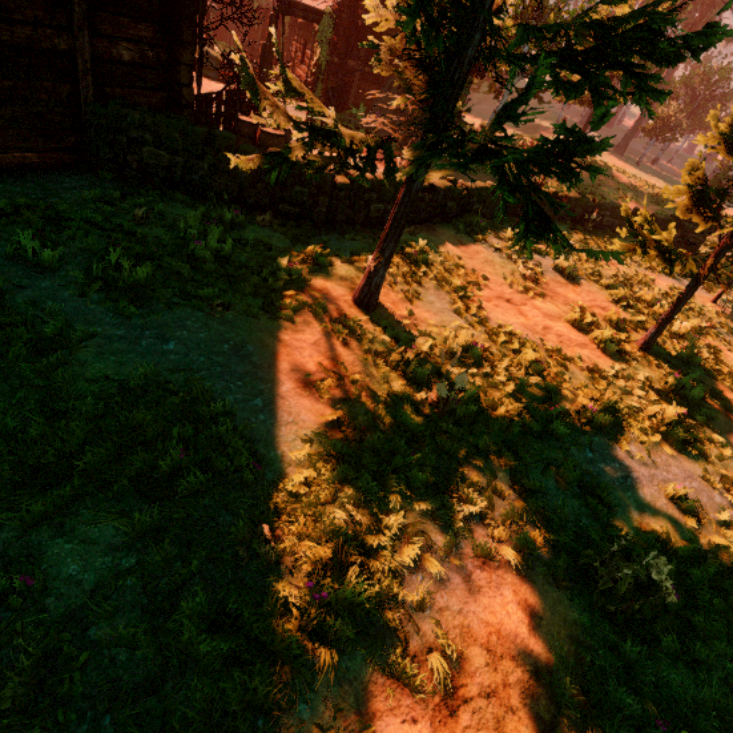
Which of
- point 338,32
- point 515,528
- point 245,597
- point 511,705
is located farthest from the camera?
point 338,32

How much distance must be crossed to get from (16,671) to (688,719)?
5.26 metres

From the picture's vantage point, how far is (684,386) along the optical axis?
8.15 m

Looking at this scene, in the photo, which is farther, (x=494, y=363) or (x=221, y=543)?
(x=494, y=363)

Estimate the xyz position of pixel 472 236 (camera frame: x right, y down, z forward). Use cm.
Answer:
(277, -342, 1100)

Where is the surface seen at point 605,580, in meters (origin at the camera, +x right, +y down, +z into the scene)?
(2.30, 2.05, 4.24)

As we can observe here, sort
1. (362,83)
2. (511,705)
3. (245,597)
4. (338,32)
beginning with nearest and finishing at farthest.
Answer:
(245,597) < (511,705) < (338,32) < (362,83)

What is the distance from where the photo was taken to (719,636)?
4710 mm

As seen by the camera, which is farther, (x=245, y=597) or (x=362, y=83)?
(x=362, y=83)

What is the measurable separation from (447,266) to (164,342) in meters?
6.41

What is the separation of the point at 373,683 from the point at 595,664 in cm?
218

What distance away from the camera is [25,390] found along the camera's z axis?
152 inches

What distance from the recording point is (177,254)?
6.40 meters

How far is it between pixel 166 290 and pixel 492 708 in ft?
18.7

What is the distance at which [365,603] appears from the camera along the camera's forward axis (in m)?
3.49

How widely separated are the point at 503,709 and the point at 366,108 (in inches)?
880

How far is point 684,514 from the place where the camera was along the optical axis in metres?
5.85

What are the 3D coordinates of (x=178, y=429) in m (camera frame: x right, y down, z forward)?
(-1.72, 0.56, 3.90)

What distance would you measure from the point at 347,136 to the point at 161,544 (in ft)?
14.2

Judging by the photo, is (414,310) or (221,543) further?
(414,310)

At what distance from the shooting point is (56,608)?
9.35 ft

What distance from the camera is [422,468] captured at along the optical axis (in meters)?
4.81

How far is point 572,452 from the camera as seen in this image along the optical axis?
6016 millimetres
